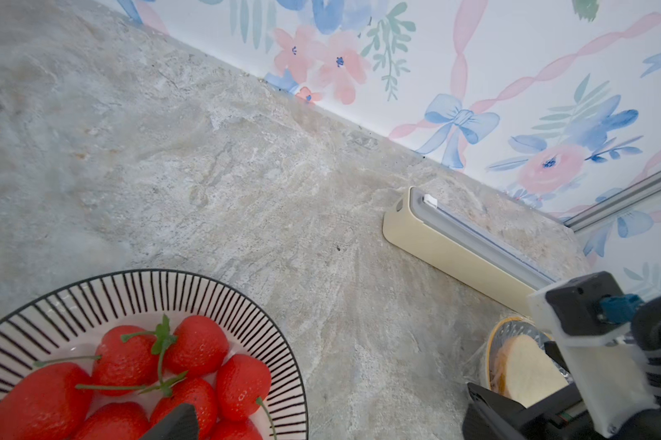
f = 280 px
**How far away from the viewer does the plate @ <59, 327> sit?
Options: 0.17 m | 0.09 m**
0.17 m

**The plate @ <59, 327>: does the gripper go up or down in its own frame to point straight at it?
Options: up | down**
down

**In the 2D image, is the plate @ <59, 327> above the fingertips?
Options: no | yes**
yes

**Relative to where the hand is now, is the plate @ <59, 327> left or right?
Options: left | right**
left

